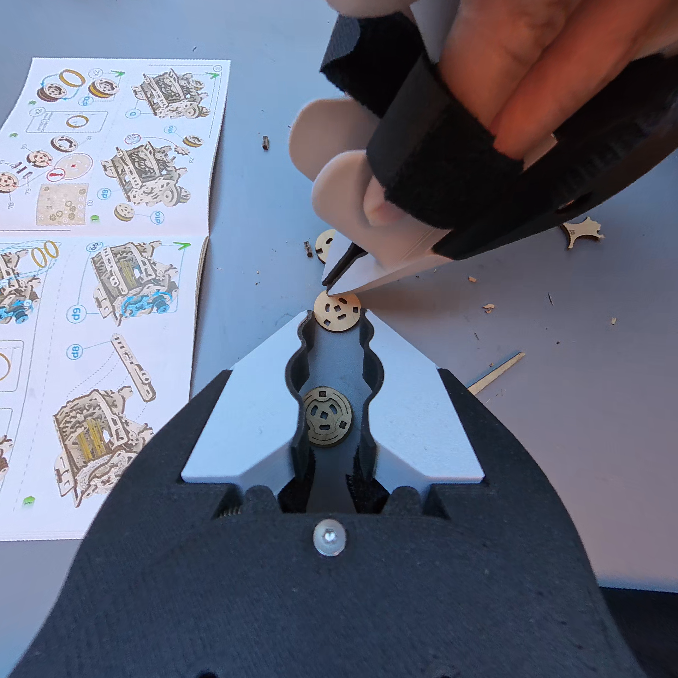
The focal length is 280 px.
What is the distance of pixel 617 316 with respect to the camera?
15.8cm

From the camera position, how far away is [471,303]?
160 millimetres

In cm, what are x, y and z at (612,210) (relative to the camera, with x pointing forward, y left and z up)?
(17.8, -17.2, 8.1)

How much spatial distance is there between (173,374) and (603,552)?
21.6cm

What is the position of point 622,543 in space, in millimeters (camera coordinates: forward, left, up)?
(127, -127, -91)

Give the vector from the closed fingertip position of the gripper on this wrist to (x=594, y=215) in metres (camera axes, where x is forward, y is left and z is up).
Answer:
(0.025, -0.160, 0.063)

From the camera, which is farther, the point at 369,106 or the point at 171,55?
the point at 171,55

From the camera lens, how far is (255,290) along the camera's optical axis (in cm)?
16.0

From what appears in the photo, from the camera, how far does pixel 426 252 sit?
0.336 feet

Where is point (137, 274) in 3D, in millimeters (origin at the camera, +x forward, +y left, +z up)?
(155, 110, 35)

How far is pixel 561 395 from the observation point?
14.6cm

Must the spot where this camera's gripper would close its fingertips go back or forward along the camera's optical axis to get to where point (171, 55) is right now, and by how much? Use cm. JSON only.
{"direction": "forward", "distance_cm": 5.9}

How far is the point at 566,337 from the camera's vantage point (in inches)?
6.09

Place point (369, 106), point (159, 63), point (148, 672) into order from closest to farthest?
point (148, 672)
point (369, 106)
point (159, 63)

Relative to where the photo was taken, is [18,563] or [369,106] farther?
[18,563]

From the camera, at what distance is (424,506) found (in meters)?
0.07

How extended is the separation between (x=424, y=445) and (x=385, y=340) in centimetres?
4.6

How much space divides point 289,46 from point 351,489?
30.7cm

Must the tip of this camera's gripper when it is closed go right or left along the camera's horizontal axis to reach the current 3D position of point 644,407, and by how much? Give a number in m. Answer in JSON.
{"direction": "right", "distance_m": 0.155}

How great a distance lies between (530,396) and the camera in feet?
0.48

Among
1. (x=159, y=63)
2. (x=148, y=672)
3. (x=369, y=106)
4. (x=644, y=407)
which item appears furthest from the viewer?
(x=159, y=63)

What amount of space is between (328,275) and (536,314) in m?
0.12

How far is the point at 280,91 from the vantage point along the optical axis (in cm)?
20.3

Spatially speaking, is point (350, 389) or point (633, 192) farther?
point (633, 192)

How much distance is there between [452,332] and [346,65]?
0.395 feet

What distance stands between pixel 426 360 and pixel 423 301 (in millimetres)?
69

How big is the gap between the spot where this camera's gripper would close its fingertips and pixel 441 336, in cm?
5.8
